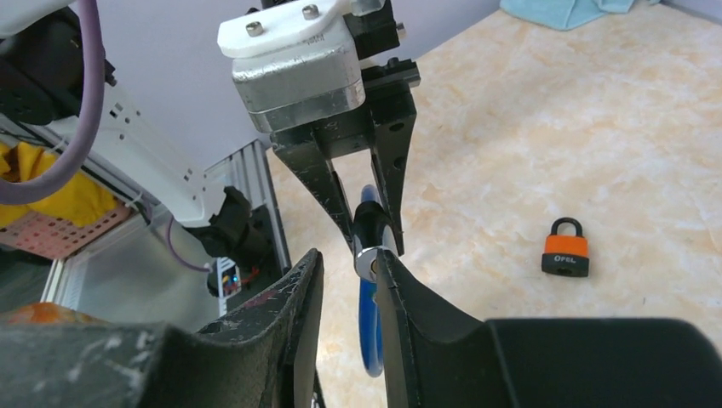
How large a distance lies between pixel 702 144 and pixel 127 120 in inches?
25.37

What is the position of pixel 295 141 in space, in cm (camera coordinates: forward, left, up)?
(17.7, 3.1, 3.1)

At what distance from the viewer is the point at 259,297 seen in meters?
0.095

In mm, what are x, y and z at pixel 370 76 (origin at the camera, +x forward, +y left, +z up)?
(178, -5, 63)

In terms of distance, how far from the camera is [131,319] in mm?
655

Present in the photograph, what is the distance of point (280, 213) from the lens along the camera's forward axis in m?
0.656

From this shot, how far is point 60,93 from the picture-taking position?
0.318 meters

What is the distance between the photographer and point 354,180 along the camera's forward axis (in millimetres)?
626

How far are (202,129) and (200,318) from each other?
388 mm

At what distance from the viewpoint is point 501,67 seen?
0.634 m

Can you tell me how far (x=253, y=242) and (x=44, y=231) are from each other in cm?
55.7

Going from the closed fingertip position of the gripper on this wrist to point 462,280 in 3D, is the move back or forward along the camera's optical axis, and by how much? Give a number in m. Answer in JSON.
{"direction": "forward", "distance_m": 0.303}

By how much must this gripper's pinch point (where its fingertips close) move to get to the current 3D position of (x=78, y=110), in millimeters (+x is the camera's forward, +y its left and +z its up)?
(182, 253, 108)

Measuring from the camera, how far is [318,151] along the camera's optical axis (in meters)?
0.183

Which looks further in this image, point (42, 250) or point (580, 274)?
point (42, 250)

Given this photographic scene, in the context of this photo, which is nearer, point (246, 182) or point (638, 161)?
point (638, 161)

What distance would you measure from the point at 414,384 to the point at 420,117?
621 millimetres

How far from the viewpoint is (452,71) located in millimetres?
679

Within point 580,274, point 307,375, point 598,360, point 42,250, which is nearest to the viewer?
point 598,360

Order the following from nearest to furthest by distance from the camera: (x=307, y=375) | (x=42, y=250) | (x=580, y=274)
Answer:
(x=307, y=375) < (x=580, y=274) < (x=42, y=250)

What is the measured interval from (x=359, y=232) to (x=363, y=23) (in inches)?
4.79

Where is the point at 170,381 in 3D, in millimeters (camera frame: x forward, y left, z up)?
(34, 18, -16)

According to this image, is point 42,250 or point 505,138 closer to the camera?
point 505,138

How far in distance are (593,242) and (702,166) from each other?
0.151m

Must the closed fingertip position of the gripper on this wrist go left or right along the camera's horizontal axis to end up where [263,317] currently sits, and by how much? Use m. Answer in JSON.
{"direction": "left", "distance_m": 0.017}

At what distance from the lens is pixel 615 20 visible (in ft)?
1.929

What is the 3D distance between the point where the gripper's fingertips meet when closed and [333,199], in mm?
73
